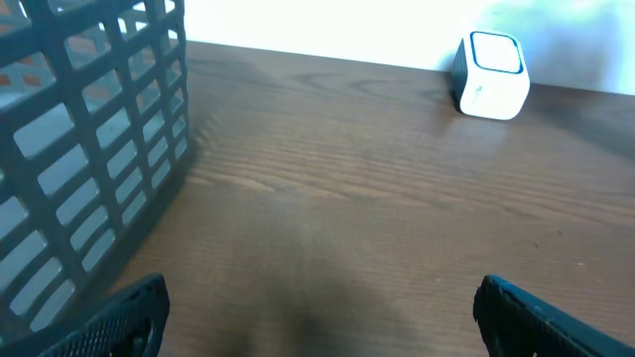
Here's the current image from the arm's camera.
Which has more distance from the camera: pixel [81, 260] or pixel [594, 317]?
Pixel [594, 317].

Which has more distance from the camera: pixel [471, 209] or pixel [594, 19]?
Pixel [594, 19].

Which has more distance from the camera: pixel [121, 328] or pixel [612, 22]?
Pixel [612, 22].

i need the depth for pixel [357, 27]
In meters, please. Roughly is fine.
About 0.54 metres.

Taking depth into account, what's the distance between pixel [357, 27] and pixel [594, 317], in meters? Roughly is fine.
They're about 0.49 metres apart.

